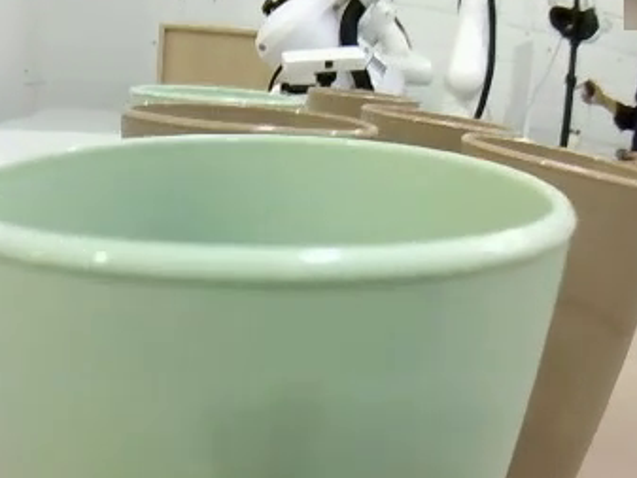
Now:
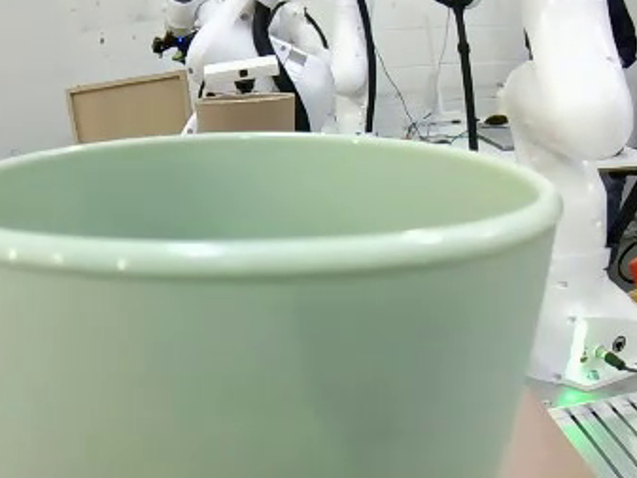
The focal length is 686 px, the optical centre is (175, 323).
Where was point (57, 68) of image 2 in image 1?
[136, 12]
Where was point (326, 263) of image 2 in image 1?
moved
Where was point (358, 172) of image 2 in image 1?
moved
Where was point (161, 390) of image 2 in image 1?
moved
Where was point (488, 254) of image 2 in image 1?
on the gripper
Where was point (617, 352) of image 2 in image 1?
out of view
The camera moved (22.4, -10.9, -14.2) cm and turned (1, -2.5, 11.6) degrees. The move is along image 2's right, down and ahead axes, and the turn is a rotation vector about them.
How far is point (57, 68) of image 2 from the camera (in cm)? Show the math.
Same point in image 1: (136, 12)
Lens distortion: too large to triangulate
Depth ≈ 341.2 cm
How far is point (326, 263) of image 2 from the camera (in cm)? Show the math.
Same point in image 1: it moved, so can't triangulate
Depth ≈ 5.1 cm
